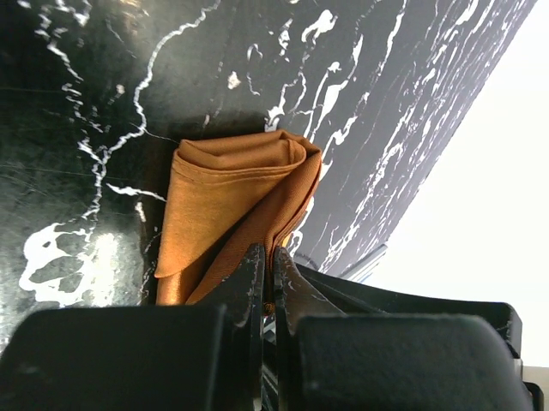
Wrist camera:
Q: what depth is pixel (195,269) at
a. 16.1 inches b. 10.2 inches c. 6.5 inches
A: c
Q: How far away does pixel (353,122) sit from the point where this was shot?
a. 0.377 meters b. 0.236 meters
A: b
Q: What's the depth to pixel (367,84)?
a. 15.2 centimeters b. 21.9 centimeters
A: b
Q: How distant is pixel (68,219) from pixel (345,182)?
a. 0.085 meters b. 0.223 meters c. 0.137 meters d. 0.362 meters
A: b
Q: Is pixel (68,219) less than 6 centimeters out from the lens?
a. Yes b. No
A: b
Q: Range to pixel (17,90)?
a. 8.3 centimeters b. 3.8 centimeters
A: a
